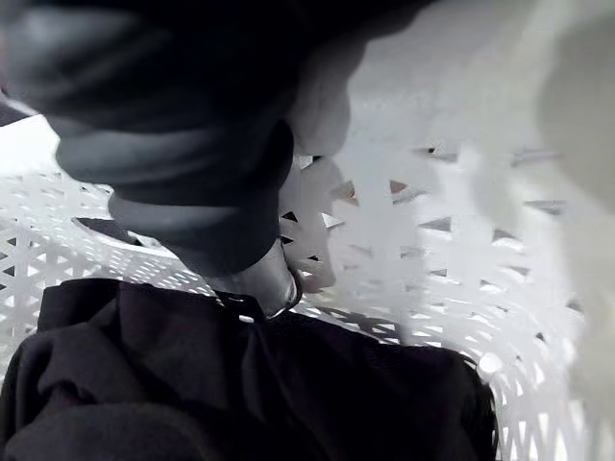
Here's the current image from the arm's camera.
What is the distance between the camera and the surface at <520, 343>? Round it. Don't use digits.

Eleven centimetres

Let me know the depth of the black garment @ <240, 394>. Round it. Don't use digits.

Fourteen centimetres

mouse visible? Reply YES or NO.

NO

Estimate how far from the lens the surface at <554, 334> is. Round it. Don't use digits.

Ten centimetres

